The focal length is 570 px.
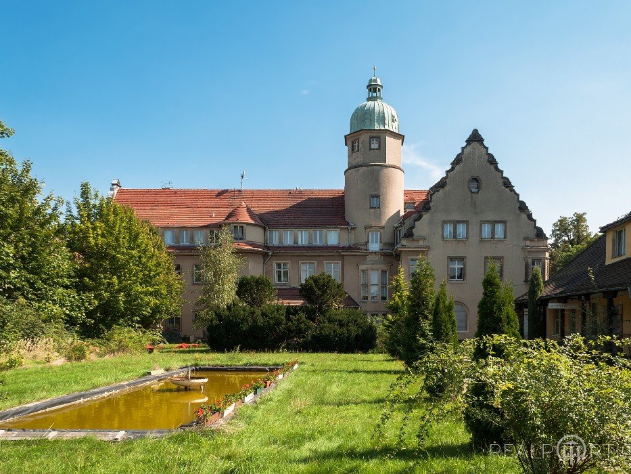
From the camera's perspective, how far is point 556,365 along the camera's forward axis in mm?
5818

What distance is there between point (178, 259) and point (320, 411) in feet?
106

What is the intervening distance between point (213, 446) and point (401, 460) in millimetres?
3014

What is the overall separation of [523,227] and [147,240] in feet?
83.7

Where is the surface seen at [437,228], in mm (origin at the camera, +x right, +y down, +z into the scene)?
(8635, -597, 40016)

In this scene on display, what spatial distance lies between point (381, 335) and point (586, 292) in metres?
14.0

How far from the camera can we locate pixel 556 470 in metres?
5.89

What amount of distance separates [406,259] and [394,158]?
8.84 m

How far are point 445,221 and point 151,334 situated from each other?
21.1m

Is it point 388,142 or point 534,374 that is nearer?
point 534,374

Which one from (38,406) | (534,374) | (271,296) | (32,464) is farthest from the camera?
(271,296)

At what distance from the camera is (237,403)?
42.7 feet

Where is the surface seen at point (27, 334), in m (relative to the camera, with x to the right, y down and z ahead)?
(-13.16, 4.43, 25.82)

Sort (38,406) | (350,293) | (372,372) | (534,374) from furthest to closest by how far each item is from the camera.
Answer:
(350,293) → (372,372) → (38,406) → (534,374)

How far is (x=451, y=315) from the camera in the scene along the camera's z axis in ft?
60.8

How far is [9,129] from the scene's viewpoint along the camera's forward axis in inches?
1040

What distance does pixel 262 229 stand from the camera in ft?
144

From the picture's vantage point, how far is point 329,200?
46.8 metres

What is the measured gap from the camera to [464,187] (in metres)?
40.1

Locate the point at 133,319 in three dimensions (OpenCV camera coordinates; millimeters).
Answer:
(-10686, 4826, 33224)

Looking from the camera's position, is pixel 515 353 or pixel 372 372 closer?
pixel 515 353

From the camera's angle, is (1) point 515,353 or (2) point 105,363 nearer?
(1) point 515,353

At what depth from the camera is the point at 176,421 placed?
41.4 feet
